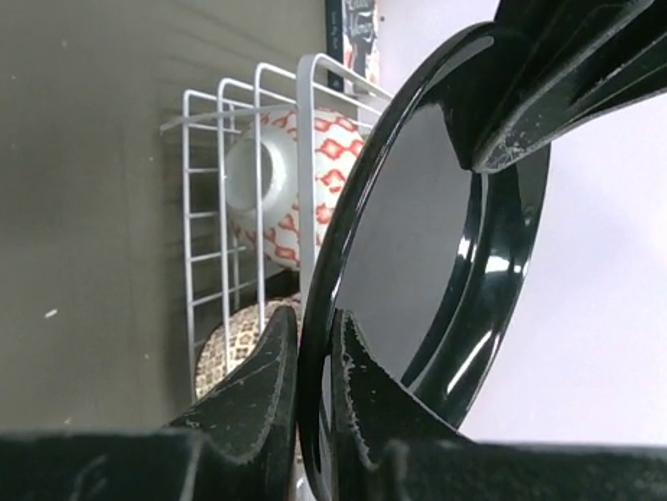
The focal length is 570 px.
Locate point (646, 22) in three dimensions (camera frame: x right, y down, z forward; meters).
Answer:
(0.093, -0.068, 0.166)

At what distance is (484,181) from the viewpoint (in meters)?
0.231

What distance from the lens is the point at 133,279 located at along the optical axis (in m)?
0.357

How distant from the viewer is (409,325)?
21.0cm

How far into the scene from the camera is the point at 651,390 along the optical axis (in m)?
0.755

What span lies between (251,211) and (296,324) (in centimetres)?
23.6

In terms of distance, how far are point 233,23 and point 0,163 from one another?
0.851 ft

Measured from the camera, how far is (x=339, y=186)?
360 millimetres

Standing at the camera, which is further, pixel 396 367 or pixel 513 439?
pixel 513 439

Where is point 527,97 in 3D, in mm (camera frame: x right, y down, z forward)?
(61, -48, 176)

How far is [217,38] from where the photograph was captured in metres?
0.442

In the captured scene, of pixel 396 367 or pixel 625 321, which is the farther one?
pixel 625 321

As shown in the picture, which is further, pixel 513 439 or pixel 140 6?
pixel 513 439

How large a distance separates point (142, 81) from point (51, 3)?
0.252ft

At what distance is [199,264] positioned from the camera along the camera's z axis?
42.6cm

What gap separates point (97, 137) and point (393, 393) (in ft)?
0.942

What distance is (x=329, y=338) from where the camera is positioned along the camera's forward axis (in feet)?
0.401

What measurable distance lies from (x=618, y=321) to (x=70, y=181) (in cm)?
70.4

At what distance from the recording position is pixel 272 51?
538 millimetres

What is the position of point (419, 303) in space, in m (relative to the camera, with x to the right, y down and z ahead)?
(0.032, 0.020, 0.214)

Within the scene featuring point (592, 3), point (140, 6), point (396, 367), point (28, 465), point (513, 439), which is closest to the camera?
point (28, 465)

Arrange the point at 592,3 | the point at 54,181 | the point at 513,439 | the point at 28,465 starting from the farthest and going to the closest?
the point at 513,439 → the point at 54,181 → the point at 592,3 → the point at 28,465

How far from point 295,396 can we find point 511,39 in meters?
0.137
